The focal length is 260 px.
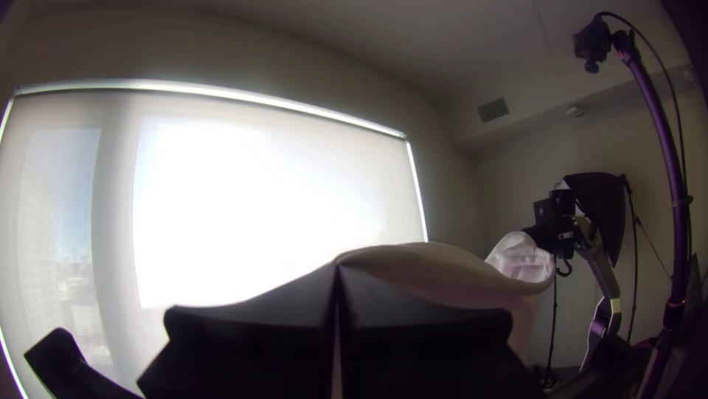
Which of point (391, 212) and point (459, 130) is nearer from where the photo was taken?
point (391, 212)

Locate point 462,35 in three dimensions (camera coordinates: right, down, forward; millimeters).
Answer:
(765, -1026, 1151)

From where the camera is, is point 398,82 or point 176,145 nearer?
point 176,145

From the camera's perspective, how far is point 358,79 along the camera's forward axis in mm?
1286

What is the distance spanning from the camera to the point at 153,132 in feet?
2.144

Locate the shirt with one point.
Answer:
[436, 269]

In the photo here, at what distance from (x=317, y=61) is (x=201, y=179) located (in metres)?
0.830

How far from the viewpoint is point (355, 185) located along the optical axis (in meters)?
1.095

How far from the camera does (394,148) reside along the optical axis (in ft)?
4.318

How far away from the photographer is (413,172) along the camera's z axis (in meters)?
1.360

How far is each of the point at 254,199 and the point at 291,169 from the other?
0.190m

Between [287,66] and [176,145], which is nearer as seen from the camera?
[176,145]

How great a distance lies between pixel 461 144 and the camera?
1.714 metres

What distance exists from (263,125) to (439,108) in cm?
149.9

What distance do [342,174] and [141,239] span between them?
805 millimetres

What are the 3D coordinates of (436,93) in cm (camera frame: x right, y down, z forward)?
(76.6, -84.7, 170.8)

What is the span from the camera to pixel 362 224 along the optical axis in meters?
1.063

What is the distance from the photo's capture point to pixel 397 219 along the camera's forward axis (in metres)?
1.193
